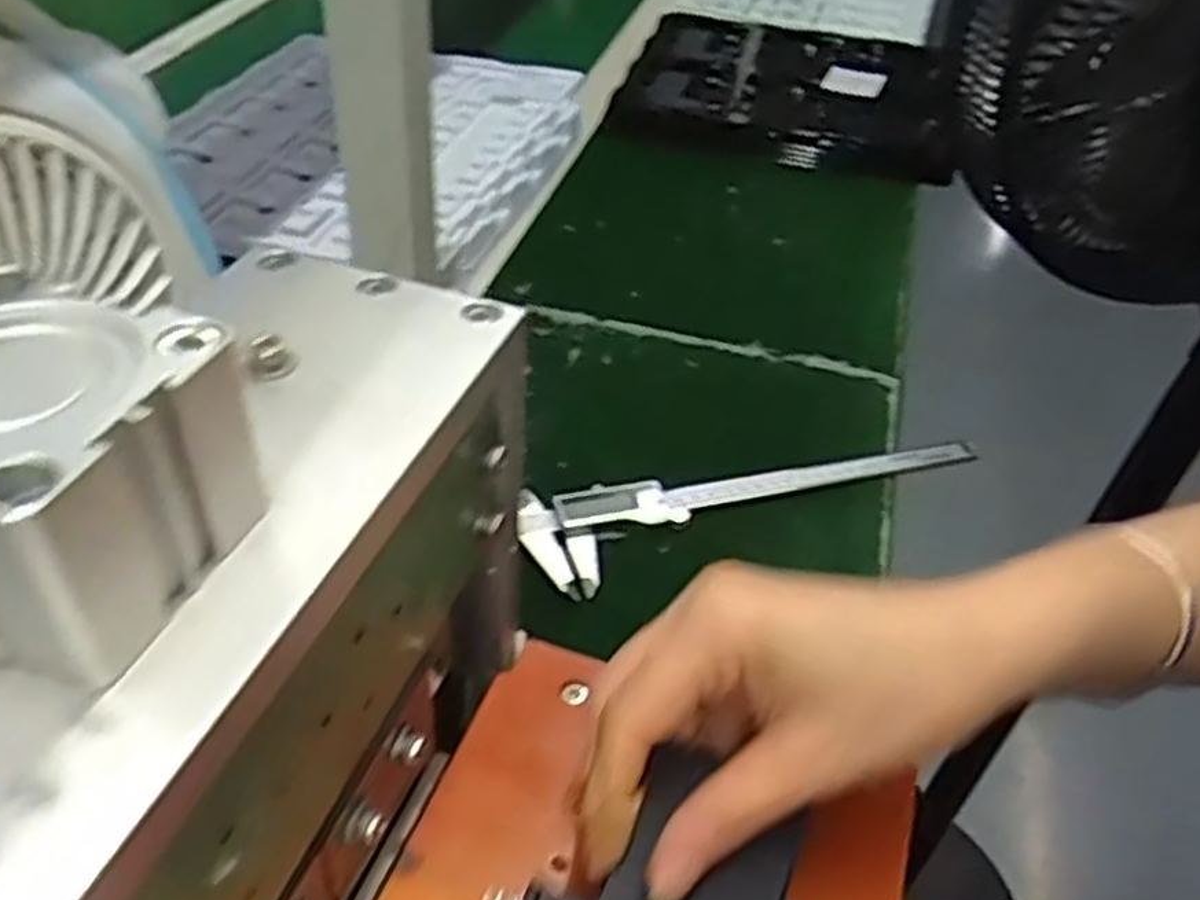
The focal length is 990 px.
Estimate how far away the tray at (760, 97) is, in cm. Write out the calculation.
Endpoints: (622, 81), (953, 128)
Real span ~ 33.3 cm
Span in the image = sqrt((953 - 622)**2 + (128 - 81)**2) = 334 px
Distance from the camera = focal length * real span / span in the image = 990 * 33.3 / 334 = 98.7 cm
